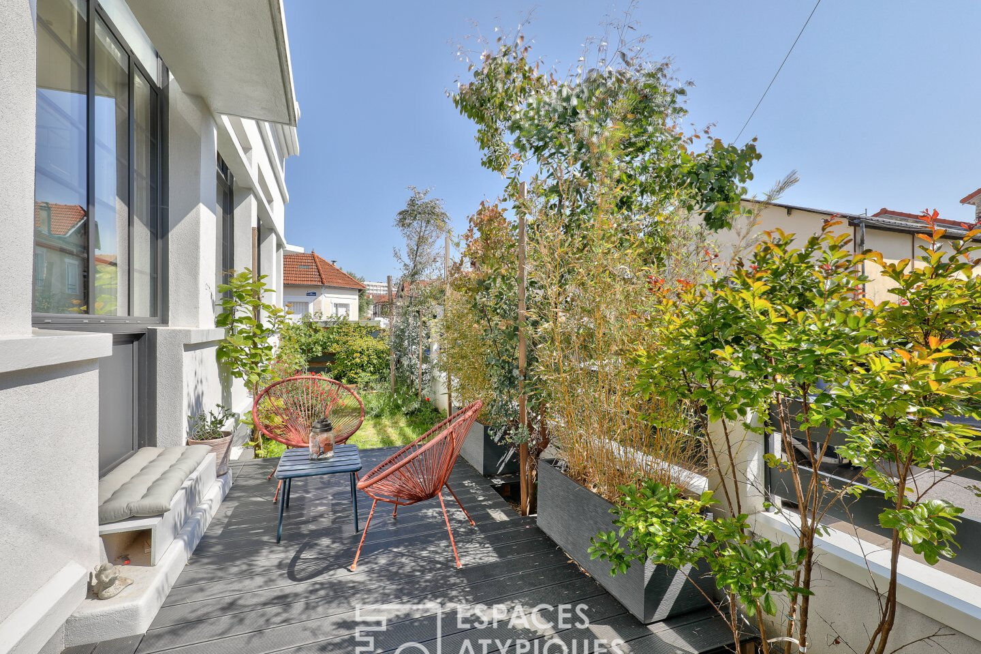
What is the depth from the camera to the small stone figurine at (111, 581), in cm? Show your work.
Edge pixels: (89, 581), (133, 581)
Physical size parallel to the image plane: about 17.5 cm
Size in pixels = 133 - 89 = 44 px
Focal length: about 440 px
Depth = focal length * physical size / size in pixels = 440 * 17.5 / 44 = 175.0 cm
